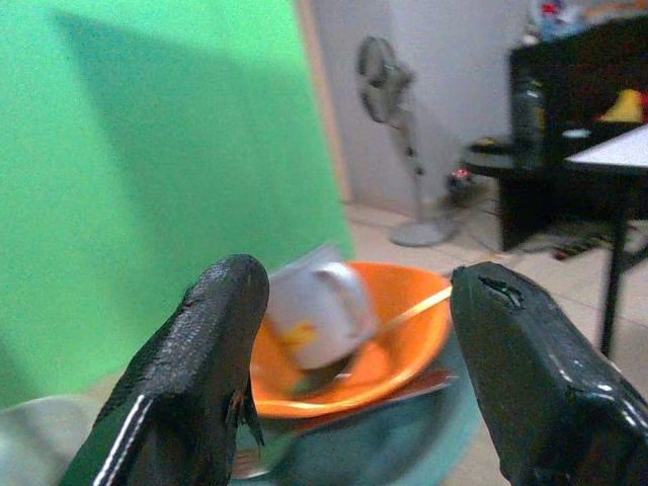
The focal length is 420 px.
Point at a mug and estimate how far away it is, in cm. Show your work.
Location: (320, 313)
Endpoints: (293, 262), (345, 356)
Apparent size = sqrt((345 - 293)^2 + (356 - 262)^2) = 107 px
Physical size ≈ 7.9 cm
Distance from the camera = focal length * physical size / apparent size = 420 * 7.9 / 107 = 31.0 cm
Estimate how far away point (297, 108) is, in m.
0.459
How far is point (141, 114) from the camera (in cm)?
38.7
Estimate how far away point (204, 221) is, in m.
0.436
